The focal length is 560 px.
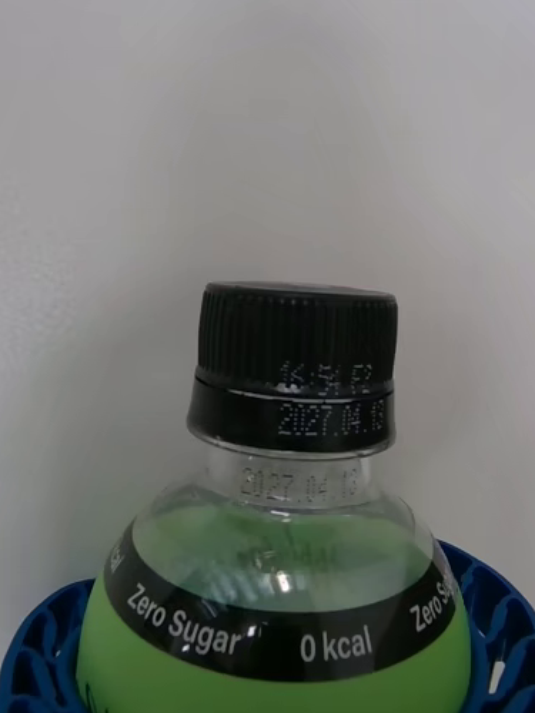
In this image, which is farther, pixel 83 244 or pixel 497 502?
pixel 497 502

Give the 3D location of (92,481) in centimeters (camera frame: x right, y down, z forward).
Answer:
(-3.6, 2.6, 11.6)

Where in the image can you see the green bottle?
[273, 668]

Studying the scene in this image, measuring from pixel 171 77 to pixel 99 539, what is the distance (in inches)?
3.77

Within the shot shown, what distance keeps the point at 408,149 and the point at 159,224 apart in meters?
0.058

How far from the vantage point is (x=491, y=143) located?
0.129 meters

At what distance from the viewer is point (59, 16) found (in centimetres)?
10.2

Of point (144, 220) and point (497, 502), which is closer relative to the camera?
point (144, 220)

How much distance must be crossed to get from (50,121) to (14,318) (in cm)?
3.8

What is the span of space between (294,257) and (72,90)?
0.176 feet

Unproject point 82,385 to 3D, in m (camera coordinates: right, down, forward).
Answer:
(-0.037, 0.006, 0.113)

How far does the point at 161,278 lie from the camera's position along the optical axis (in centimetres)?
11.4

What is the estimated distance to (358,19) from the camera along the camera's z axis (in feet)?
0.380

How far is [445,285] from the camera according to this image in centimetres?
13.2

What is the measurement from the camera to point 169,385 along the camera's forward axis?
0.118 metres

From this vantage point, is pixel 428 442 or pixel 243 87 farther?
pixel 428 442

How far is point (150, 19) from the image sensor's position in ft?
0.346

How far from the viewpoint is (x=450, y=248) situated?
0.131 m
